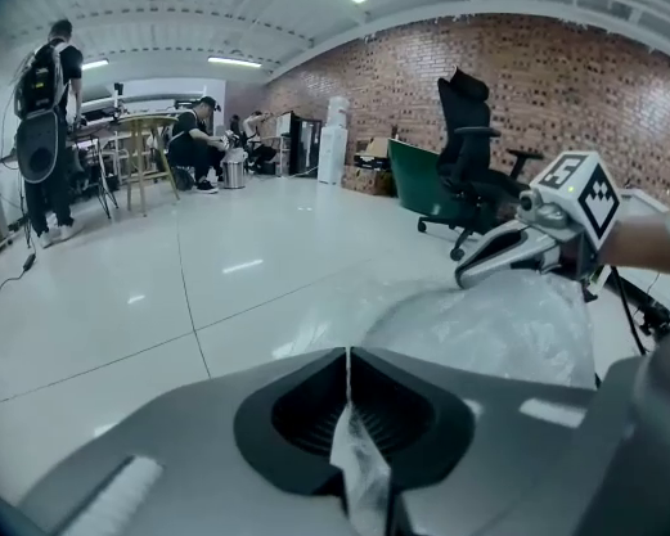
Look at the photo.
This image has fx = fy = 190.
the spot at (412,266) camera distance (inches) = 30.7
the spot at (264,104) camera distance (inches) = 163.5
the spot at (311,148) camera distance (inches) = 117.2
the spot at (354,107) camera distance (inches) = 93.3
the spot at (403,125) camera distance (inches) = 78.0
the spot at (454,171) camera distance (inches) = 31.4
